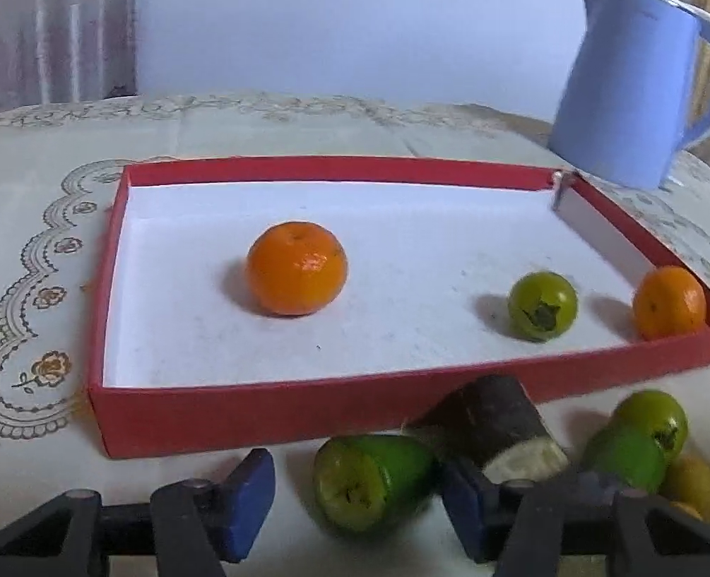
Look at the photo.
**The green cut fruit at (369, 482) and the red tray at (263, 411): distance? Reply in plain English.**
From the green cut fruit at (369, 482) to the red tray at (263, 411) it is 43mm.

**Tell me the distance between point (601, 253) and the small orange at (669, 303). Reply in plain English.**
The straight-line distance between point (601, 253) and the small orange at (669, 303) is 103mm.

**What is the true 3D distance from point (703, 347) to point (184, 256)? Reply in plain English.**
Point (184, 256) lies at a distance from point (703, 347) of about 277mm.

**Guess how far the green cut fruit at (369, 482) is from the lens. Reply in plain English.**
The scene depth at the green cut fruit at (369, 482) is 134mm.

**Measure how far point (191, 522) and point (679, 308) are from each other. Reply in plain English.**
distance from point (191, 522) to point (679, 308) is roughly 255mm

